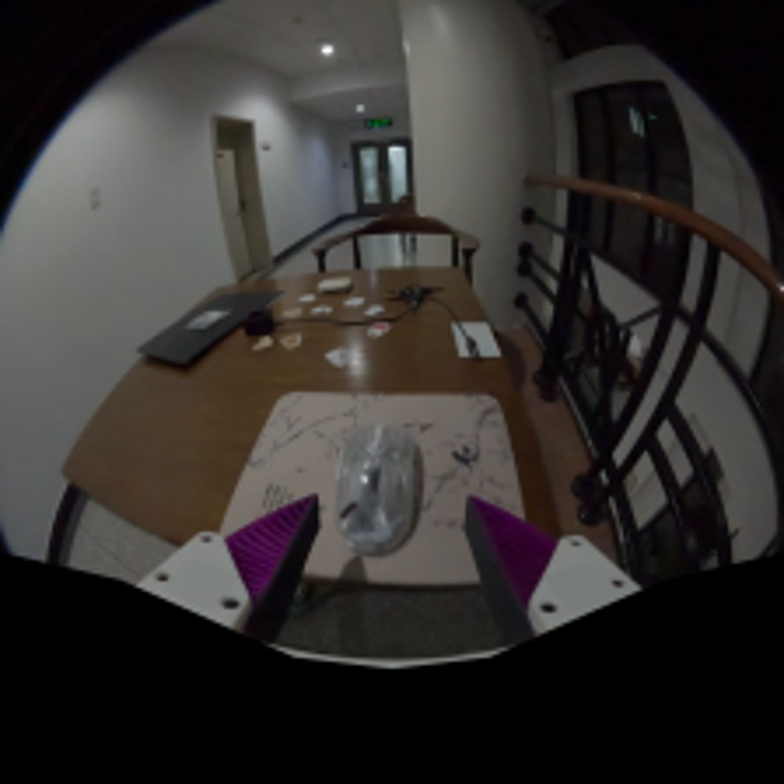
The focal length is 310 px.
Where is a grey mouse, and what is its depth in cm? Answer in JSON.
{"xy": [379, 474], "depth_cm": 23.9}
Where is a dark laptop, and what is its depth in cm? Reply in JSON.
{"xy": [187, 341], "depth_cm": 50.2}
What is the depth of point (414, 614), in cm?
78.3
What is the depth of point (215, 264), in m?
2.42
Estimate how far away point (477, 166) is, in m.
1.15
